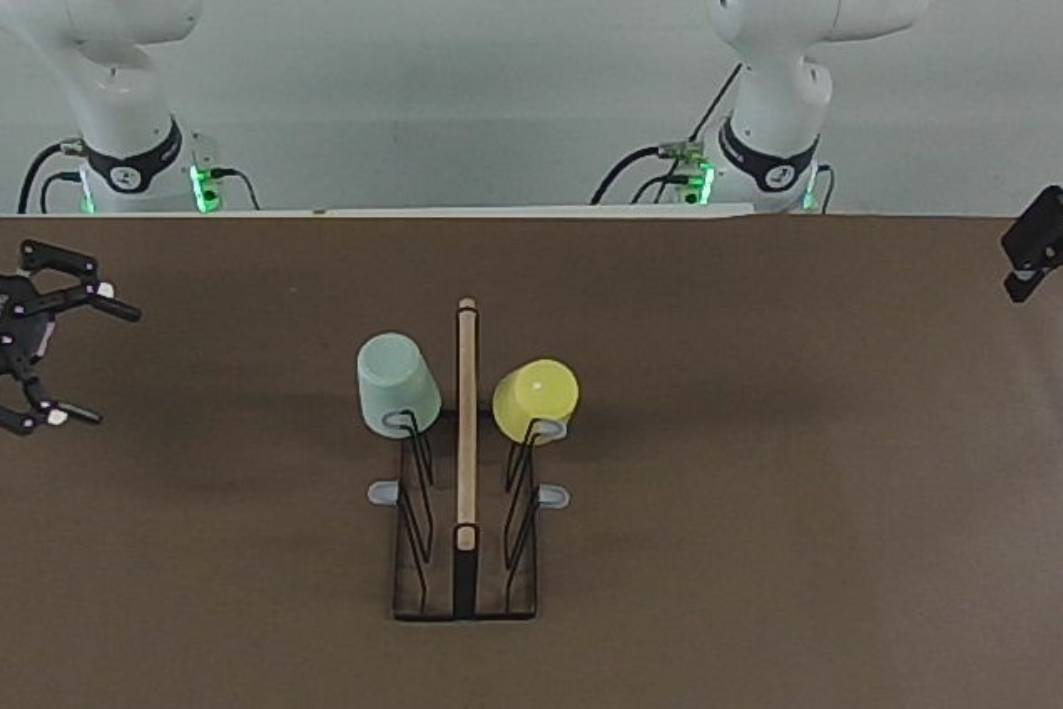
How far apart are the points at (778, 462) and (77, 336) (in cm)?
76.4
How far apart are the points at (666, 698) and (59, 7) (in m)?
0.933
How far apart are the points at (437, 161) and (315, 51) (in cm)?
32.4
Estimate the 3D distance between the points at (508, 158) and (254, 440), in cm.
110.0
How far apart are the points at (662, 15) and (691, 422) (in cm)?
96.1
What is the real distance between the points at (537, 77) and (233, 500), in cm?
113.3
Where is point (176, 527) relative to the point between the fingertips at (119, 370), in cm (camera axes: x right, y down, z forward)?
0.4, 14.6, 15.4
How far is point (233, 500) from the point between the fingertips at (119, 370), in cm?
21.9
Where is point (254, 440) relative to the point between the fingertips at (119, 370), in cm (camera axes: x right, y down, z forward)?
6.9, 6.3, 21.3
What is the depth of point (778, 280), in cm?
119.5
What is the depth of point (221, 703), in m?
0.896
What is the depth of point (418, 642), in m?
0.931
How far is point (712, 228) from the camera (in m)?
1.247
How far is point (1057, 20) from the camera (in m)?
1.772
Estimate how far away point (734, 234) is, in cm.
124.0
